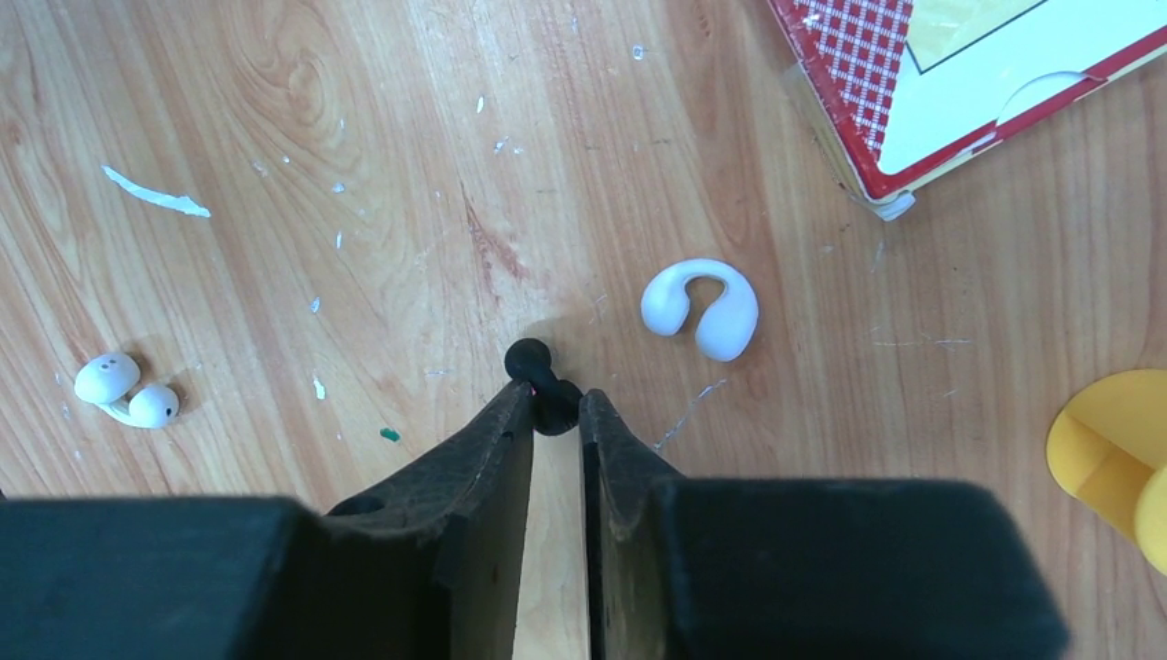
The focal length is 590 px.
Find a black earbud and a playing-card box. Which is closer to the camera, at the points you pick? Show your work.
Black earbud: pixel (530, 363), depth ≈ 15.6 cm
Playing-card box: pixel (964, 83), depth ≈ 11.1 cm
Depths: 11.1 < 15.6
Answer: playing-card box
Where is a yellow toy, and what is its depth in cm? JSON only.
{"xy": [1115, 468], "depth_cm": 13.1}
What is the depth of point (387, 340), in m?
0.17
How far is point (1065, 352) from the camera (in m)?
0.14
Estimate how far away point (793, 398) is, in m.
0.15
